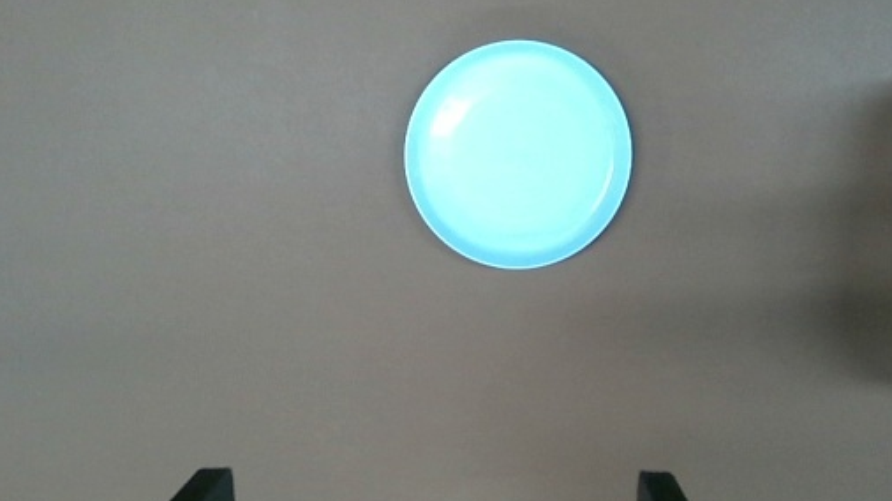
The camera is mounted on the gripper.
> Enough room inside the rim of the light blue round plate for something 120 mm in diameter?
Yes
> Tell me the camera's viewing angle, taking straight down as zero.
Around 11°
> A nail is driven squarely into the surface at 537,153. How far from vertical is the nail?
Around 1°
